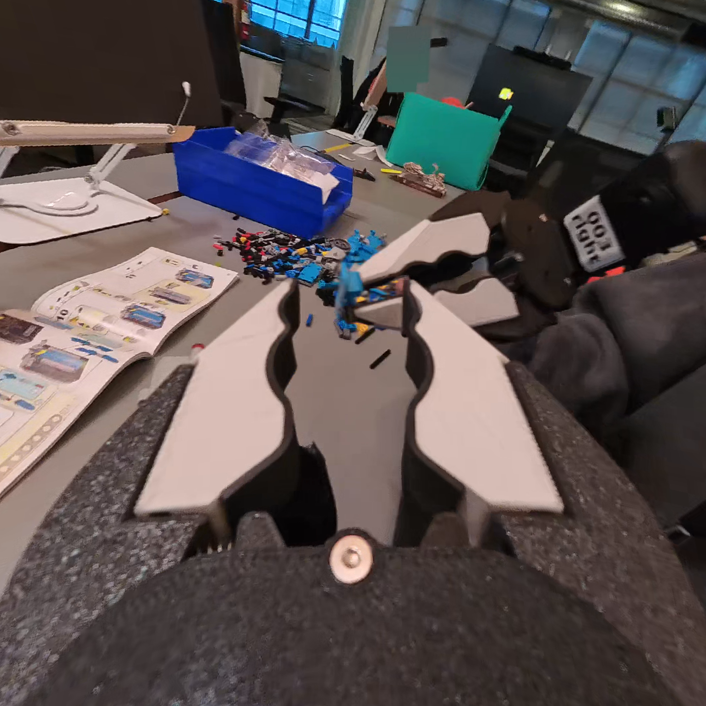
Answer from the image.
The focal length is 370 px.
Need depth of the spot at (447, 181) from the camera.
A. 240 cm B. 87 cm C. 145 cm
=> C. 145 cm
What is the distance between the camera and the spot at (682, 277)?
A. 34 cm B. 51 cm
=> A. 34 cm
Find the distance between the spot at (546, 272) and the spot at (682, 277).
A. 22 cm B. 45 cm
=> A. 22 cm
